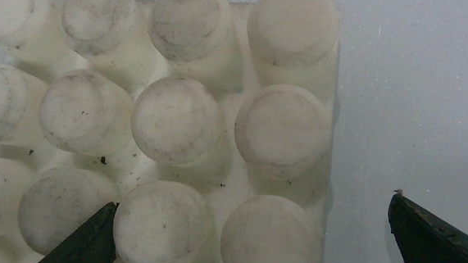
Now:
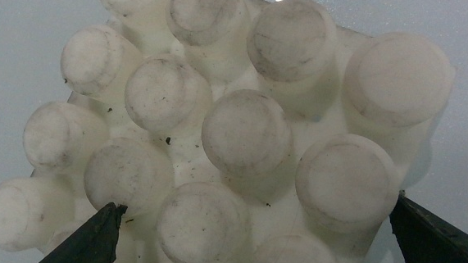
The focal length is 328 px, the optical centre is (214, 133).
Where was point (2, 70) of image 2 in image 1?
out of view
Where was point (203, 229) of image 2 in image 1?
moved
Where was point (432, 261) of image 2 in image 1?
on the gripper
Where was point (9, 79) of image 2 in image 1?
out of view
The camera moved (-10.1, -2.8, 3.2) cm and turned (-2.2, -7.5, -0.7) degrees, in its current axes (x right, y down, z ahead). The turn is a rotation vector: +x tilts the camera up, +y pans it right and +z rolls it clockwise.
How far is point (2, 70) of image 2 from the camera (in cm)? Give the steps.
In image 1: out of view, so can't triangulate
Estimated depth: about 16.8 cm
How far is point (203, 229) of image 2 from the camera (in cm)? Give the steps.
In image 1: it moved, so can't triangulate
Estimated depth: about 9.3 cm
